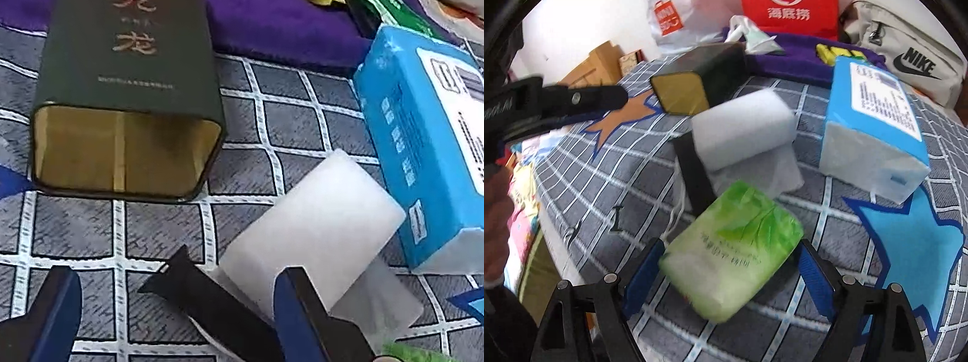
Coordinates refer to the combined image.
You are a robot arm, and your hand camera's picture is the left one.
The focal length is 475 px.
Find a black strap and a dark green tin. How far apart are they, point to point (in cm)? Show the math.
Black strap: at (216, 309), depth ~ 19.9 cm
Dark green tin: at (124, 78), depth ~ 18.8 cm
Offset across the image ~ 10.5 cm
Depth offset = 19.9 - 18.8 = 1.1 cm
Total distance = sqrt(offset across the image**2 + depth offset**2) = sqrt(10.5**2 + 1.1**2) = 10.6 cm
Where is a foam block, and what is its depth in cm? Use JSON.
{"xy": [309, 232], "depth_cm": 19.3}
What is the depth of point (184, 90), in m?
0.19
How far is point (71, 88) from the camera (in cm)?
18.0
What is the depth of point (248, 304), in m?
0.21
